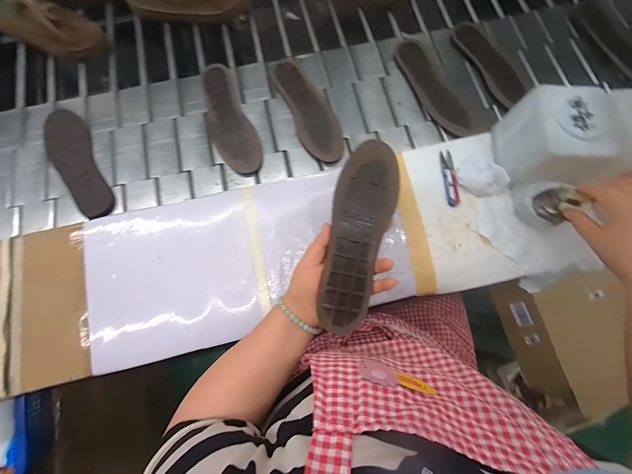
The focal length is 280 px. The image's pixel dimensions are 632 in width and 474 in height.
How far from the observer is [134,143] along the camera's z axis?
1.862 feet

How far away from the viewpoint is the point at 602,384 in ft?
1.79

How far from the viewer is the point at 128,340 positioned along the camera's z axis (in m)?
0.43

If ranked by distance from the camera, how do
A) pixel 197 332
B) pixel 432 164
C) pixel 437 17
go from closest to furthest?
1. pixel 197 332
2. pixel 432 164
3. pixel 437 17

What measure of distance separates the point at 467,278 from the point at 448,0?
66.0 centimetres

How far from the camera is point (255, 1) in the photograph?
0.82 meters

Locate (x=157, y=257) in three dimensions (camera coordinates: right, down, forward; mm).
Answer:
(-264, 35, 469)

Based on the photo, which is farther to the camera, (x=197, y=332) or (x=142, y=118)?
(x=142, y=118)

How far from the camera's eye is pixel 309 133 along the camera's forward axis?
57.1 cm

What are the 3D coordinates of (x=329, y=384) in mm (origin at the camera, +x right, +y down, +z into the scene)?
(13, 139, 265)

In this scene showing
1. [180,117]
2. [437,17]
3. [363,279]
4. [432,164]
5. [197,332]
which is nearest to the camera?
[363,279]

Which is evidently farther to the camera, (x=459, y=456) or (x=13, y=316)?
(x=13, y=316)

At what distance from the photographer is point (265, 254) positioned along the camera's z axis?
0.47 meters

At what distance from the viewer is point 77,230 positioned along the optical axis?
47.6 centimetres

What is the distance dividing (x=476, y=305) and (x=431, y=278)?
470mm

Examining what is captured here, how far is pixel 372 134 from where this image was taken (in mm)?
574

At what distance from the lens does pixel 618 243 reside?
33.6 centimetres

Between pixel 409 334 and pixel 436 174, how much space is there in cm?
27.8

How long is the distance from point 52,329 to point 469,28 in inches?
38.22

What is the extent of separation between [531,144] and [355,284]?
1.135ft

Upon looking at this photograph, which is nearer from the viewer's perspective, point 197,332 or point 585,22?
point 197,332

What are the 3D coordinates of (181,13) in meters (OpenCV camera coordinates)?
(-0.296, -0.490, 0.618)
